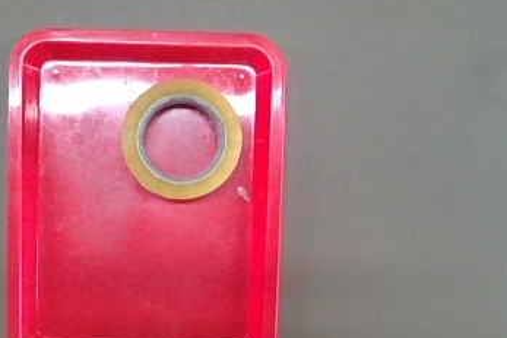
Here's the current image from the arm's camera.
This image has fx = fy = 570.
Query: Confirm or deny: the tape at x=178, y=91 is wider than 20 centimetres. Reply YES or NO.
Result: NO
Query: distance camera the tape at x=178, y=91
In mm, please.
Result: 521 millimetres
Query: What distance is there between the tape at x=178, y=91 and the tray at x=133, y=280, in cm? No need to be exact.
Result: 20 centimetres
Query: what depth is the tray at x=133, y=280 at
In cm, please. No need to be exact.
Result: 58 centimetres
